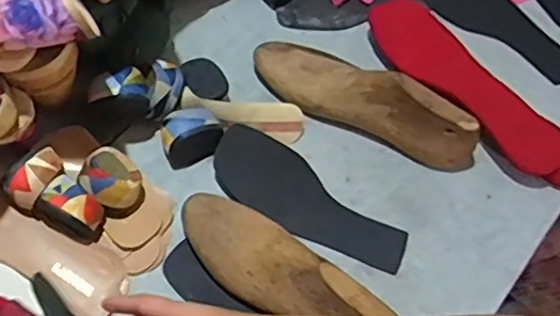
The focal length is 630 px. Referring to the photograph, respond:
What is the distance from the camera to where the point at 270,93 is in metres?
0.72

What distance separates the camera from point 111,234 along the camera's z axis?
24.04 inches

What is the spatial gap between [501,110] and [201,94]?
1.022 feet

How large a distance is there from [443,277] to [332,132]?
180 millimetres

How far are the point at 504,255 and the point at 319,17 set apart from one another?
0.33 meters

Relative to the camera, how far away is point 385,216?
66.8cm

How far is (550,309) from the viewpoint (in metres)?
1.42

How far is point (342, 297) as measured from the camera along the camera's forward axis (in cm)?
54.6

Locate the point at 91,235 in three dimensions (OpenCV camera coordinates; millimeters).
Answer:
(-187, 77, 604)

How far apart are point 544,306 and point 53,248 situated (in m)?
1.14

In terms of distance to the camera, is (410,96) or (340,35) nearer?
(410,96)

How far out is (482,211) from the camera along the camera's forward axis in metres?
0.68

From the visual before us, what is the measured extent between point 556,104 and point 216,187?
39.5cm

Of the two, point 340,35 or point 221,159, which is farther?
point 340,35

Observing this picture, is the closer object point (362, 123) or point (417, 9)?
point (362, 123)

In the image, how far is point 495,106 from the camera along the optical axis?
70.5 centimetres

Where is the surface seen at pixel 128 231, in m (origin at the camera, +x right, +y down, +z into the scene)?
(-0.152, 0.073, 0.615)

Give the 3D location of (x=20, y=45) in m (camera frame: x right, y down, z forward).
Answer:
(-0.213, -0.093, 0.489)

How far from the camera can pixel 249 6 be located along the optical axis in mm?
774

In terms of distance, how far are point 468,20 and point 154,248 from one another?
0.47 metres

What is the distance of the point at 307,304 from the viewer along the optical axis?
56.4cm
